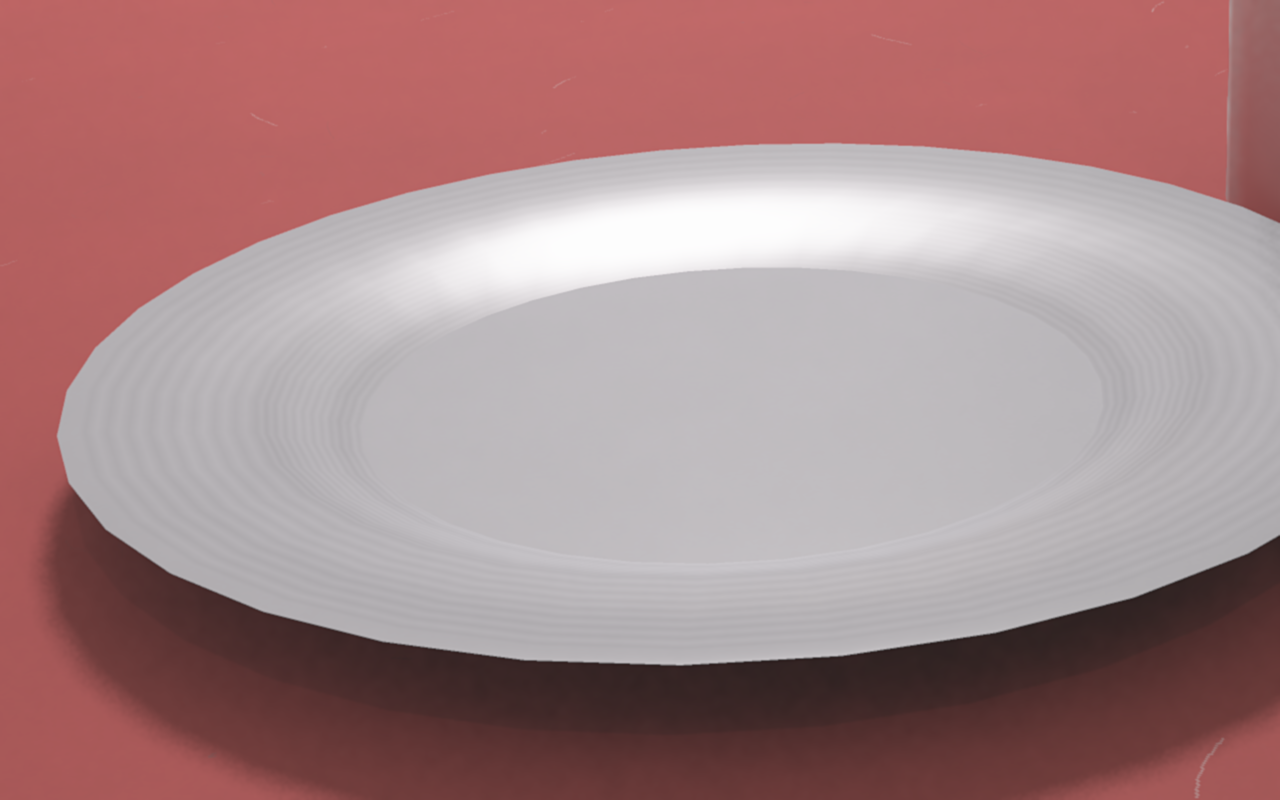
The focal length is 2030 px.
Prompt: Looking from the camera, how much further away is the surface at (392, 385) than the surface at (59, 722) (inches)? A rough figure will do. Reply in plain English.
Response: Something like 3 in.

Prompt: Measure the plate near (704, 405) to the surface at (59, 722), straight line. Give it in inches. A rough figure will do. Reply in plain English.
Response: Roughly 4 in in a straight line.

Prompt: Which has the larger distance to the camera, the surface at (792, 535) or the plate near (704, 405)? Reply in plain English.
Response: I'd go with the plate near (704, 405).

Prompt: From this vantage point, how far off is the surface at (365, 319) (inches)? A rough figure will do. Reply in plain English.
Response: Roughly 14 in.

Prompt: Camera-to-surface at (719, 634) range (inches)? A rough figure will do. Reply in plain English.
Response: Maybe 9 in.

